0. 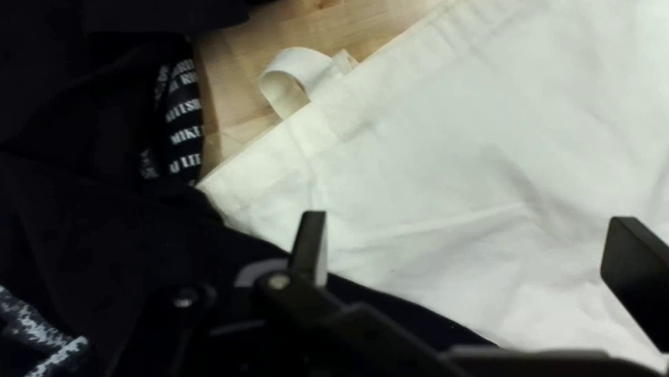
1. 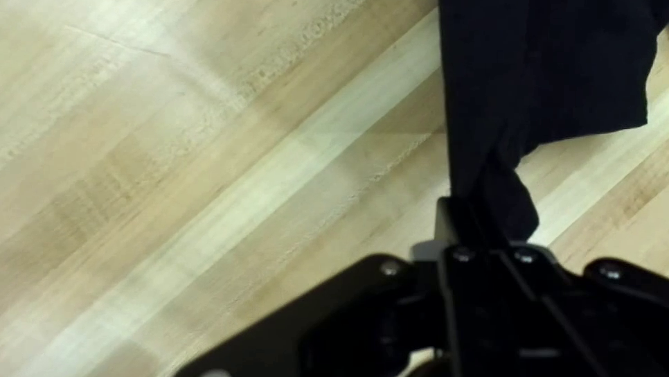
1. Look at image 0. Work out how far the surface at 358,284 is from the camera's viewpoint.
31.4 centimetres
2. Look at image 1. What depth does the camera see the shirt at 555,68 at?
26.3 centimetres
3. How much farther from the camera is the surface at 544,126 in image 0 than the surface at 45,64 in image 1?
7.2 centimetres
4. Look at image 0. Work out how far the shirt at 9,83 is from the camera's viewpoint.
28.1 centimetres
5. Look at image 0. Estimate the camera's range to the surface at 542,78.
32.3 centimetres
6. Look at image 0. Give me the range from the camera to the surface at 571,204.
32.4 centimetres
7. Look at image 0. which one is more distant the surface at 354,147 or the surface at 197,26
The surface at 354,147
